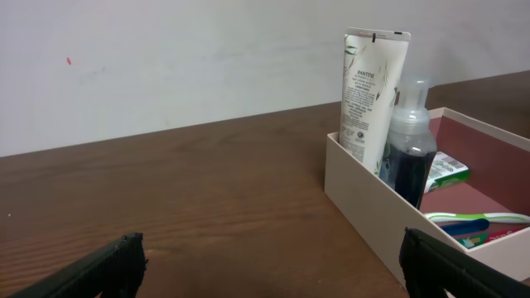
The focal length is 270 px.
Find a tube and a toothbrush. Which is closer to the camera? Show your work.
Tube: pixel (376, 48), depth ≈ 25.3 cm
Toothbrush: pixel (507, 218), depth ≈ 30.0 cm
Depths: 25.3 < 30.0
Closer to the camera: tube
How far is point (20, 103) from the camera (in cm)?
49.7
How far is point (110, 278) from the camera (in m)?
0.074
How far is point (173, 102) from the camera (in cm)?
56.6
